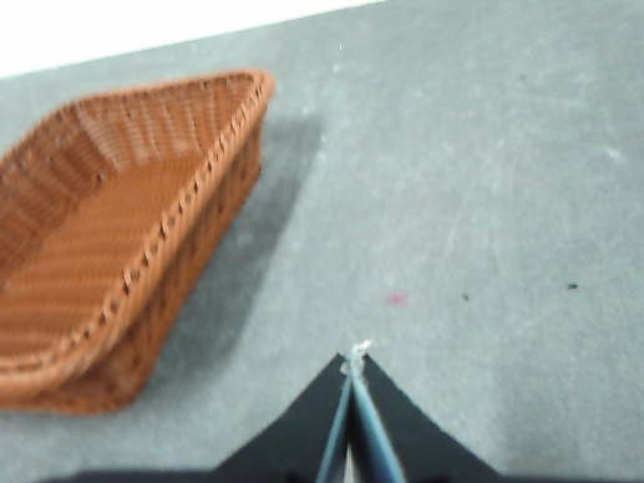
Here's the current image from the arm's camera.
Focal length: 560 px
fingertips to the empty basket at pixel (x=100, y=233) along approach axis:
0.266 m.
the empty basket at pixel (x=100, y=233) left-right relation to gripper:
Left.
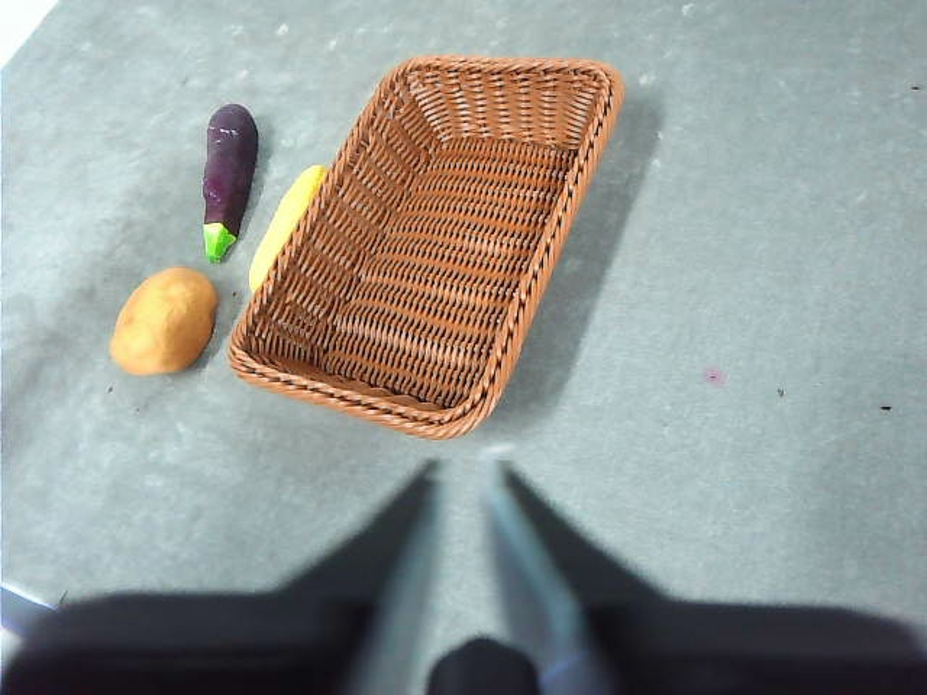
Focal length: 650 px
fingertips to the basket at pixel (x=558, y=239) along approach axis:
0.276 m.
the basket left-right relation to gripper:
Right.
